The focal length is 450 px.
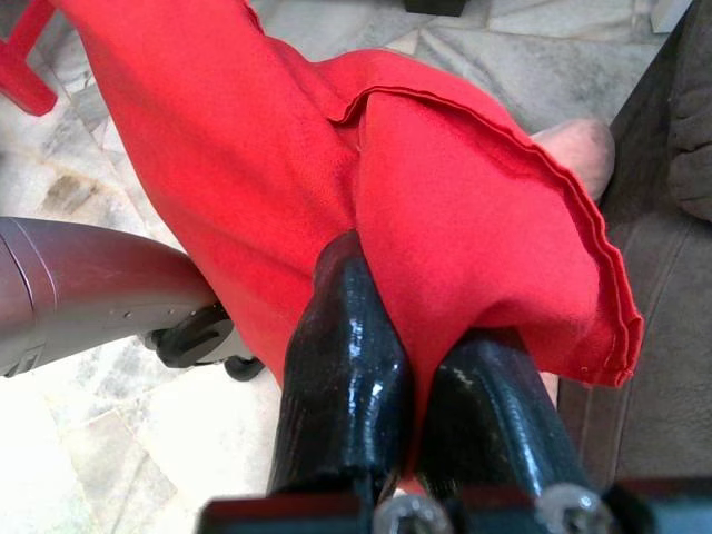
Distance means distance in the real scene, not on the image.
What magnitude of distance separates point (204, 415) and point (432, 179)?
31.55 inches

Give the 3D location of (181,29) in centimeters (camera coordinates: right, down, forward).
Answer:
(-4.9, -6.5, 12.7)

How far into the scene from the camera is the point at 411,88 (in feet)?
0.286

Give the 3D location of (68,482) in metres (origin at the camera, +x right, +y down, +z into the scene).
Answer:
(-0.490, 0.379, 0.767)

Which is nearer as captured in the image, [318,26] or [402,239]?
[402,239]

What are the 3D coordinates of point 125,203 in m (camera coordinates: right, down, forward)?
(-0.461, -0.116, 0.900)

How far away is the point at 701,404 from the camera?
0.304 metres

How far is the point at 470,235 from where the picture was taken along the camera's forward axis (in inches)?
2.52

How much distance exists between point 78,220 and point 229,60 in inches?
37.24

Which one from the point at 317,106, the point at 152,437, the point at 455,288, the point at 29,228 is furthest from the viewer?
the point at 152,437

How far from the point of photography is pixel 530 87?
882mm

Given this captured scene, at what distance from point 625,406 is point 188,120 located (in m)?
0.357

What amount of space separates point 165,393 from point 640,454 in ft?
2.375

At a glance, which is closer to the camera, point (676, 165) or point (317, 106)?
point (317, 106)

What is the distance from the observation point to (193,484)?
73.9cm

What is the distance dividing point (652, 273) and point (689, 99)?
12.6 centimetres

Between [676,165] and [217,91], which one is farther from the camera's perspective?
[676,165]

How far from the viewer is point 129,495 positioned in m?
0.747

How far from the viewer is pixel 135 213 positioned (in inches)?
34.99

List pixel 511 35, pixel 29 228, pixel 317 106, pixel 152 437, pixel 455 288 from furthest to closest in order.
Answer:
pixel 511 35, pixel 152 437, pixel 29 228, pixel 317 106, pixel 455 288

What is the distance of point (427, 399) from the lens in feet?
0.193

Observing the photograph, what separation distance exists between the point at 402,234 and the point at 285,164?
0.166 ft

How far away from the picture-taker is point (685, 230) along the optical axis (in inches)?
13.15
